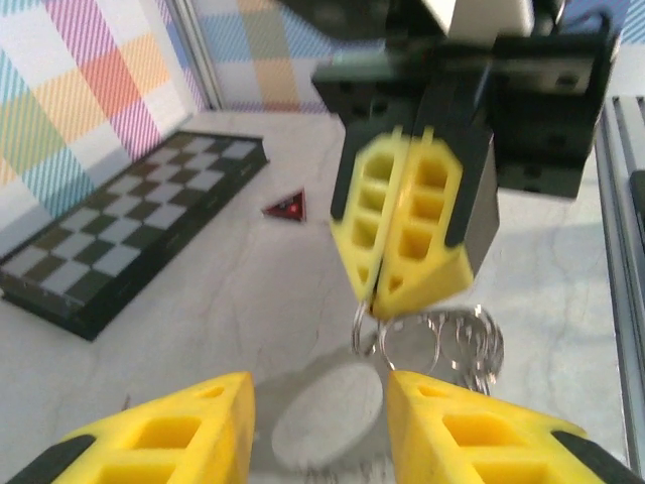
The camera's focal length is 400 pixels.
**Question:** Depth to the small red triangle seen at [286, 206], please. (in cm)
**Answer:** roughly 51.2 cm

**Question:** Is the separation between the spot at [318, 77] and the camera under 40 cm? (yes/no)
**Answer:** yes

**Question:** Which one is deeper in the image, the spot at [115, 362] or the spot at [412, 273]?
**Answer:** the spot at [115, 362]

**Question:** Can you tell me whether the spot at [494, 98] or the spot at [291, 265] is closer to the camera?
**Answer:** the spot at [494, 98]

